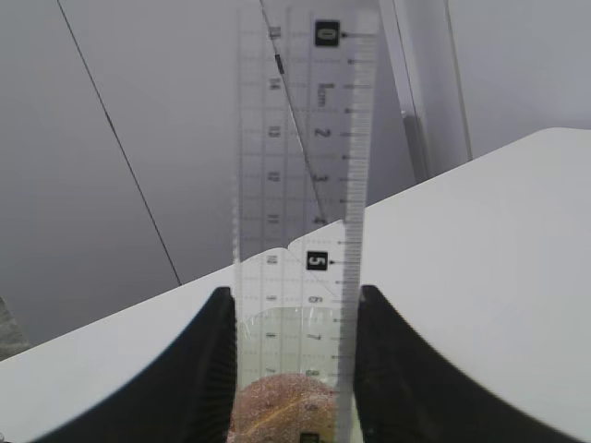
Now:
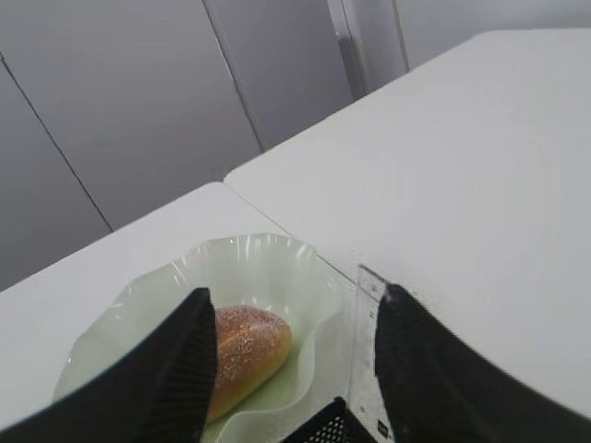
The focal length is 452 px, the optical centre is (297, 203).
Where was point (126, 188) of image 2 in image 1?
[195, 241]
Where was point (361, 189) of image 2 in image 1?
[418, 272]
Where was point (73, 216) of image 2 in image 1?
[145, 262]
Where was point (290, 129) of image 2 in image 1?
hidden
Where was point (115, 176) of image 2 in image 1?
[187, 229]
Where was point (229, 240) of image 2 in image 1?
[294, 309]
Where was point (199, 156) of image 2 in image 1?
[263, 216]
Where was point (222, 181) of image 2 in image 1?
[286, 247]
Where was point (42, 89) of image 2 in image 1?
[137, 148]
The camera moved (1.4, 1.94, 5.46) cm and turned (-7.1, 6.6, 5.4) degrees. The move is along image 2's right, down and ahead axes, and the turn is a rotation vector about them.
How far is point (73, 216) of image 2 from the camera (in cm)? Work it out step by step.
Match in image 1: (145, 262)
Lens distortion: small
Corrected for the turn = (145, 262) rotated by (7.1, -6.6, -5.4) degrees = (90, 224)
Disparity in x = 90 - 73 = 17 px
Pixels from centre = 90 - 297 = -207 px
Depth = (focal length · move right - pixels from centre · move ahead) / disparity = (452 · 1.4 - (-207) · 5.46) / 17 = (632.8 - (-1130.22)) / 17 = 1763.02 / 17 = 103.7 cm
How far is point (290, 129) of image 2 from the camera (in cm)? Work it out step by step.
Match in image 1: hidden, so can't triangulate
Estimated depth ≈ 122.1 cm
